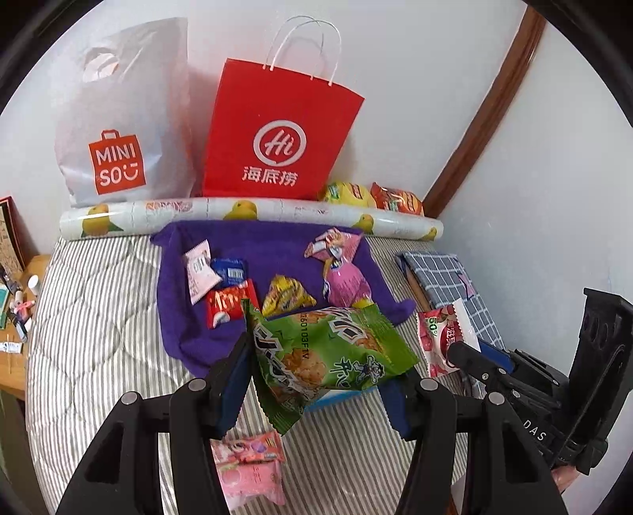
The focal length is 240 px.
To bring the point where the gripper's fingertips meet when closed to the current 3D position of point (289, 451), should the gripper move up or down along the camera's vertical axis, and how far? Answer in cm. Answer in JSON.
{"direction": "down", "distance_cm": 16.3}

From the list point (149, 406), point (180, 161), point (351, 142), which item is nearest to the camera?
point (149, 406)

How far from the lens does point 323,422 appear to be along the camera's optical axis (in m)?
0.258

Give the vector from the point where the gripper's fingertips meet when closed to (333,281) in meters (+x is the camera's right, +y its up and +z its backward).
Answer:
(0.030, 0.025, -0.216)

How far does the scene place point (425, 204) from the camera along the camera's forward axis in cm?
74.3

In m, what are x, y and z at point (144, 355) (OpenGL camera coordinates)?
(-0.201, -0.095, -0.229)

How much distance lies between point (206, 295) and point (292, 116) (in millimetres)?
285

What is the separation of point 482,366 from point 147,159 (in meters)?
0.438

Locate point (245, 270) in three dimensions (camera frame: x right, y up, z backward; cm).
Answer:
(-9.9, 0.7, -35.0)

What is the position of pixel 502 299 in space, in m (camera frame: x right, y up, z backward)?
(0.558, -0.070, -0.553)

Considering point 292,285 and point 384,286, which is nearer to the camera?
point 292,285

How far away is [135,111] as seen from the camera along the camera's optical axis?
0.189 metres

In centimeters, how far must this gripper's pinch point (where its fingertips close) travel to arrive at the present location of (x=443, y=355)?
12.2

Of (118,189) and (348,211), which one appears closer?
(118,189)

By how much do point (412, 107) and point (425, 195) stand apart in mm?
344

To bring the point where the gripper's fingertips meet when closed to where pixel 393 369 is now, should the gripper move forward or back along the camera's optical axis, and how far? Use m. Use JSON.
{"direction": "back", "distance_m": 0.047}

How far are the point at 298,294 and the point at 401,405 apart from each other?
26.0cm

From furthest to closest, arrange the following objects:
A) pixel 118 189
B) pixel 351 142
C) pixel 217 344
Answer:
pixel 351 142 > pixel 118 189 > pixel 217 344

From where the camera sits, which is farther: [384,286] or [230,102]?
[384,286]

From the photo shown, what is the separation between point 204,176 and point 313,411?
38.5cm

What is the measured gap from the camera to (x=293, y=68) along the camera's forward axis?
1.075 feet

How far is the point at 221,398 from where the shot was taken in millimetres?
71

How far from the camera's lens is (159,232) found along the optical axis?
0.324 m

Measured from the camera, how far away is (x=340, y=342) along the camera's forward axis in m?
0.098

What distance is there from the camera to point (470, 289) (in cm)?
51.8

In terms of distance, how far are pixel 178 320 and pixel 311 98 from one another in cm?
34.6

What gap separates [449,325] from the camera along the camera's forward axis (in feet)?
0.575
